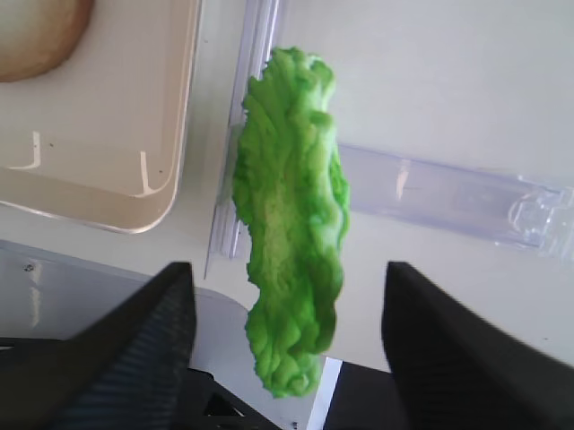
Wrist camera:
For this image, determine the depth of pixel column 545, row 198. (in cm) Number only.
Answer: 22.1
If I drew a straight line from pixel column 214, row 173 to pixel column 401, row 331, how long would it be, in cm? Number only.
Answer: 15.3
Is pixel column 401, row 331 less than 20 cm out from the lens?
Answer: Yes.
How far off is pixel column 545, row 198 from pixel column 539, row 271, in cm? Number only.
Answer: 4.1
Would you say pixel column 56, row 412 is behind pixel column 148, row 137, depth-wise, from the camera's view?
Answer: No.
If I'm looking through this camera, how far away is pixel column 539, row 271, in cm? Number only.
Answer: 23.4
How far is pixel column 558, row 258 away from pixel column 56, row 412, in cm? Number only.
Answer: 24.4
